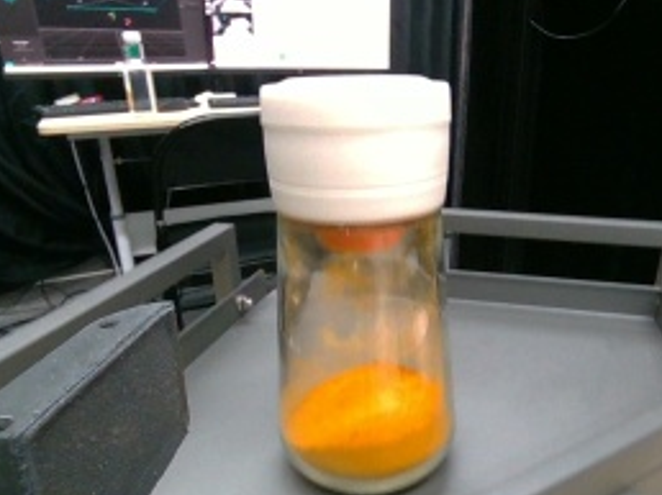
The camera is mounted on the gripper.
Q: To grasp the white-lidded jar @ column 355, row 126, what opening width is needed?
(A) 1.1 inches
(B) 0.6 inches
(C) 1.9 inches
(D) 0.4 inches
A: (C) 1.9 inches
Q: How big is the white-lidded jar @ column 355, row 126 along its longest side?
(A) 8.9 inches
(B) 28.1 inches
(C) 15.8 inches
(D) 5.0 inches
A: (D) 5.0 inches
Q: What's the distance from my viewpoint to the white-lidded jar @ column 355, row 126?
(A) 9.8 inches
(B) 5.5 inches
A: (B) 5.5 inches
